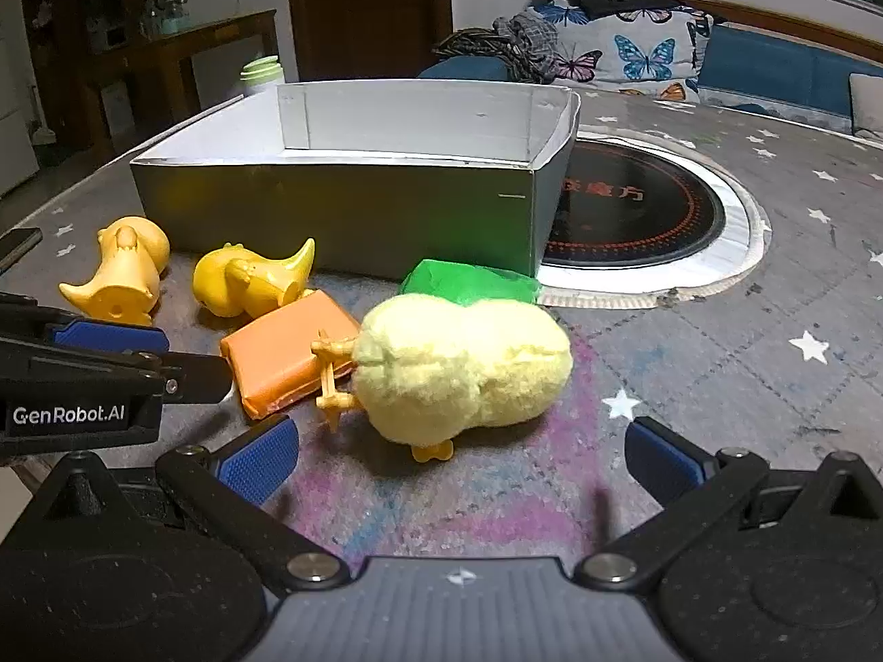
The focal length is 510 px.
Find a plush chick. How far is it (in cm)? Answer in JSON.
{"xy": [440, 368], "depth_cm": 14.8}
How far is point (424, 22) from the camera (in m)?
2.150
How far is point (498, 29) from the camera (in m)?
1.546
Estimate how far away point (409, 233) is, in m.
0.256
